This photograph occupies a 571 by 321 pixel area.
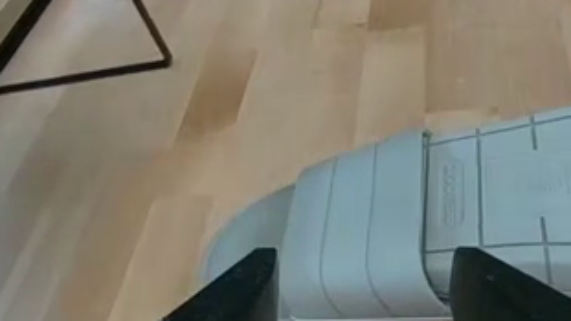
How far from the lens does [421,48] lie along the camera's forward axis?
1.505 ft

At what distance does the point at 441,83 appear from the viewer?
0.43m

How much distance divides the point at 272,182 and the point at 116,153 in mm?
146

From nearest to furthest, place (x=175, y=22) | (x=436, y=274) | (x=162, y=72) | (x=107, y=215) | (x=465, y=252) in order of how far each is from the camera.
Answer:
(x=465, y=252), (x=436, y=274), (x=107, y=215), (x=162, y=72), (x=175, y=22)

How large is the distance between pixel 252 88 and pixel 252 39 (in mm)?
70

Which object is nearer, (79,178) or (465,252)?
(465,252)

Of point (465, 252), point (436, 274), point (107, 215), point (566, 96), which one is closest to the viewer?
point (465, 252)

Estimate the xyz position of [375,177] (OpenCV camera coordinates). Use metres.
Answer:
(0.046, 0.009, 0.305)

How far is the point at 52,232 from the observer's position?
0.43 metres

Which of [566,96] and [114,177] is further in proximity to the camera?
[114,177]

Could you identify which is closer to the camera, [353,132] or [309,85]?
[353,132]

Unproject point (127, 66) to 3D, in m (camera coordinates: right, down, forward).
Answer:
(-0.146, -0.086, 0.559)

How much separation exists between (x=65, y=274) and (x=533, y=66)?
351 mm

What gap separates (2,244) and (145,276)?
0.13 meters

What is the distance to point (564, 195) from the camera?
0.854ft

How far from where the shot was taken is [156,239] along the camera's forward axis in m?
0.40

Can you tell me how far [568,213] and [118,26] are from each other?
49.6cm

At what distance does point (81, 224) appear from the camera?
43.0cm

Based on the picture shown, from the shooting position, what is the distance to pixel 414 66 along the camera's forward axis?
0.45 m

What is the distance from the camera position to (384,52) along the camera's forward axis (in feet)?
1.54

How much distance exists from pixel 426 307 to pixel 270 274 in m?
0.18

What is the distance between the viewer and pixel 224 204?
1.325 feet

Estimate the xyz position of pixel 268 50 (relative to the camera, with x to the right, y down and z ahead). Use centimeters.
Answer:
(-1.4, -9.4, 51.6)
